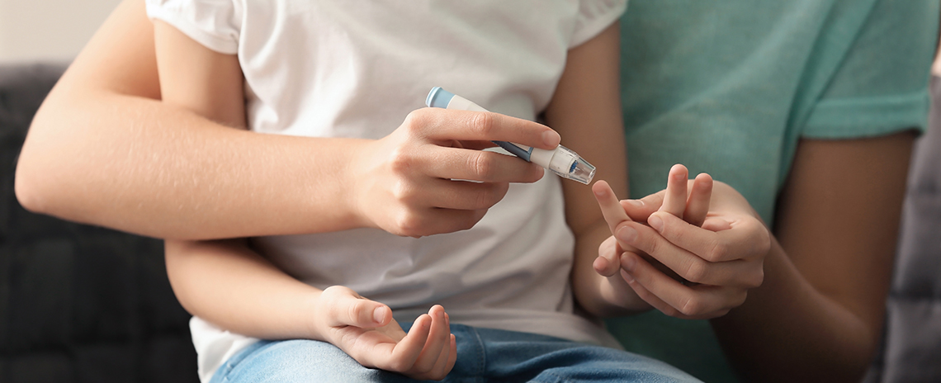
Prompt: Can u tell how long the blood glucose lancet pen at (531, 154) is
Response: It comes to about 10.8 cm.

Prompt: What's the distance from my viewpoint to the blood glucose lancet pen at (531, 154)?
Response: 47.9 cm, roughly.

